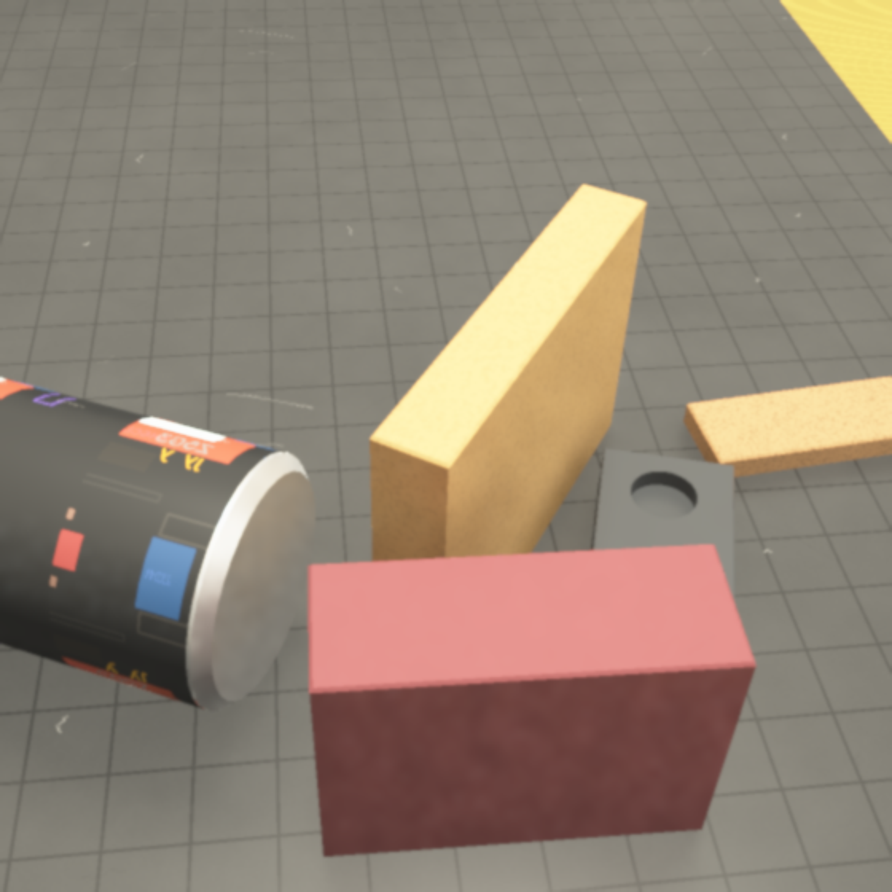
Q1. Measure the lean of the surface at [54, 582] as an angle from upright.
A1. 30°

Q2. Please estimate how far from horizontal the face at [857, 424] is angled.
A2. 0°

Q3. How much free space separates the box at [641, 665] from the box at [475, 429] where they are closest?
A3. 0.009 metres

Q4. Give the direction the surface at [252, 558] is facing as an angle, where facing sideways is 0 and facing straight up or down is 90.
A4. 0°

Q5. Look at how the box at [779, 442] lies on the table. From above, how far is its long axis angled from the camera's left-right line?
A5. 13°

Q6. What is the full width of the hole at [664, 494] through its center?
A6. 0.022 metres

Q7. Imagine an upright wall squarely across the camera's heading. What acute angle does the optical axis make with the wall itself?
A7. 47°

